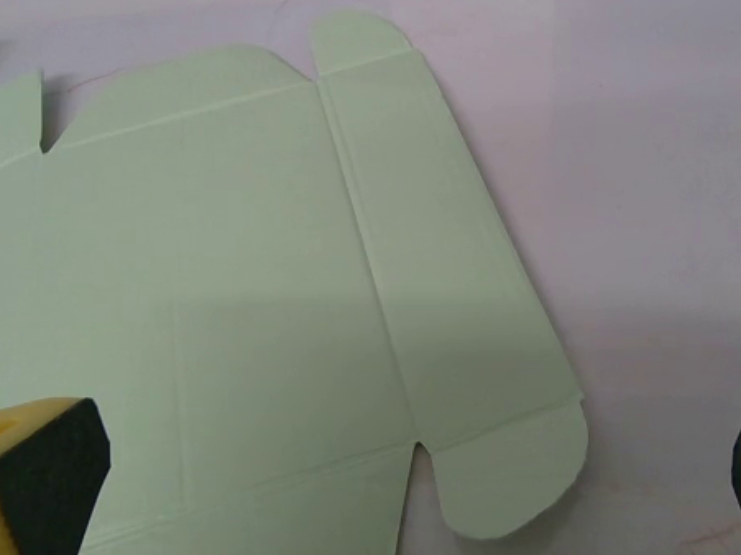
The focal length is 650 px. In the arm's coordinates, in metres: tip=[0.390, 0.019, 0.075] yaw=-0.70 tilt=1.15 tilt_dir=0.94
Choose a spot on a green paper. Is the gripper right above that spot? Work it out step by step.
Green paper: pixel (253, 256)
Going straight down, the gripper lands at: (456, 531)
Offset right in the image: about -0.059 m
Offset up in the image: about 0.077 m
Image right, in the arm's axes = (cos(yaw), sin(yaw)) = (cos(-0.70), sin(-0.70)) = (0.765, -0.644)
Image up, in the arm's axes = (-sin(yaw), cos(yaw)) = (0.644, 0.765)
Move = offset right * image right + offset up * image up = -0.059 * (0.765, -0.644) + 0.077 * (0.644, 0.765) = (0.004, 0.097) m
Target = tip + move = (0.390, 0.019) + (0.004, 0.097) = (0.394, 0.116) m
Length of the move = sqrt(0.004^2 + 0.097^2) = 0.097 m
Lined up (within 0.02 m)? 0.097 >= 0.02, so no
